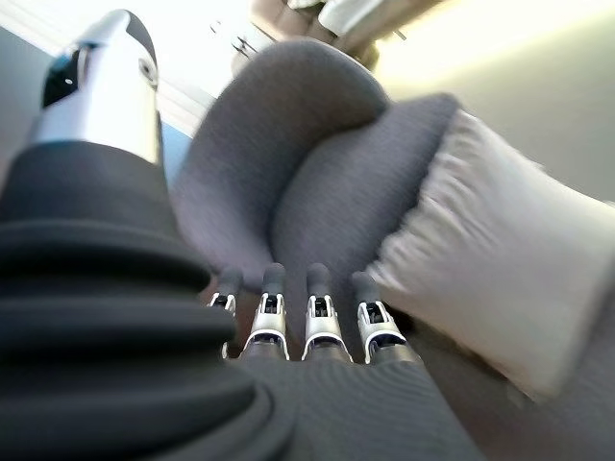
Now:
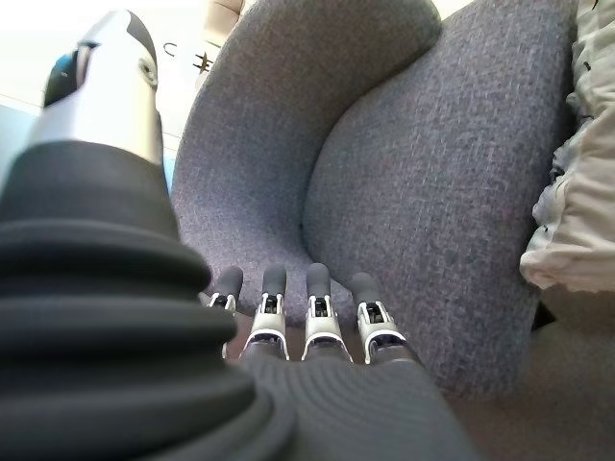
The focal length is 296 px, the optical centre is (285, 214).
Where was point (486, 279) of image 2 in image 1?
[336, 283]
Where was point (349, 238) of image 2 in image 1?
[288, 236]
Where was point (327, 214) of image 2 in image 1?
[285, 214]
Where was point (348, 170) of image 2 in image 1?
[306, 187]
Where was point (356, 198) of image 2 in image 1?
[302, 210]
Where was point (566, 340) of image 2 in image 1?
[410, 343]
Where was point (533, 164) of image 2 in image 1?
[387, 225]
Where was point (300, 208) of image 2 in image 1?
[273, 203]
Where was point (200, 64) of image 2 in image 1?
[236, 46]
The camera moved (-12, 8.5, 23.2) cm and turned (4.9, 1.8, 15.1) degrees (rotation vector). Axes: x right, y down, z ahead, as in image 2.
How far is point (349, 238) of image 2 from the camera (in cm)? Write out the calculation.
In image 1: (288, 236)
Lens distortion: small
Corrected for the turn = (288, 236) rotated by (-4.9, -1.8, -15.1) degrees = (288, 261)
Shift in x = 288 - 349 = -61 px
Pixels from centre = 288 - 285 = 3 px
Depth = (focal length * move right - pixels from centre * move ahead) / shift = (296 * (-12) - 3 * 23.2) / (-61) = (-3552 - 69.6) / (-61) = -3621.6 / (-61) = 59.4 cm
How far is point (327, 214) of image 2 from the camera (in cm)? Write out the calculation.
In image 1: (285, 214)
Lens distortion: small
Corrected for the turn = (285, 214) rotated by (-4.9, -1.8, -15.1) degrees = (279, 240)
Shift in x = 279 - 327 = -48 px
Pixels from centre = 279 - 285 = -6 px
Depth = (focal length * move right - pixels from centre * move ahead) / shift = (296 * (-12) - (-6) * 23.2) / (-48) = (-3552 - (-139.2)) / (-48) = -3412.8 / (-48) = 71.1 cm
